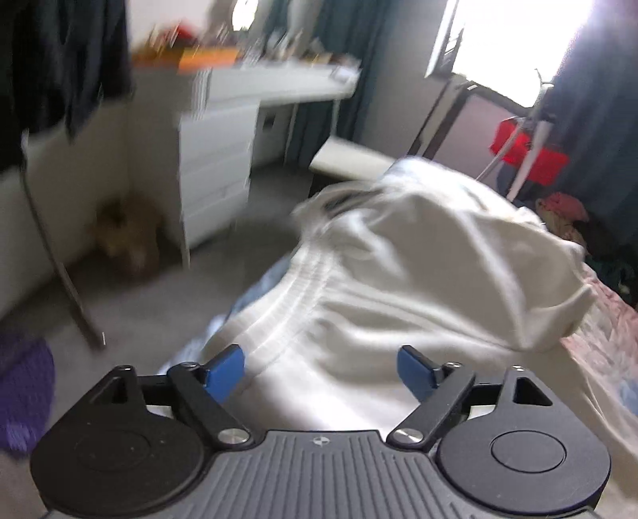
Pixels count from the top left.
Q1. Q: distance between the point at column 505, row 155 and the point at column 121, row 375 in inches?
A1. Approx. 58 inches

Q2. Judging from the image, how far is the point at column 104, row 138 from the point at column 360, row 76 in inches?
A2. Approx. 56 inches

Q3. From the camera's viewpoint, is the point at column 121, row 375 closer in than the point at column 486, row 163? Reply YES or NO.
A3. YES

Q4. Of the point at column 505, row 155 and the point at column 360, row 76, which has the smaller depth?
A4. The point at column 505, row 155

Q5. Any idea how far the point at column 349, row 357 is from the point at column 363, row 470 in inches?
A5. Approx. 8 inches

Q6. Which one is farther, camera-wise: the point at column 349, row 357 or the point at column 363, row 470?
A6. The point at column 349, row 357

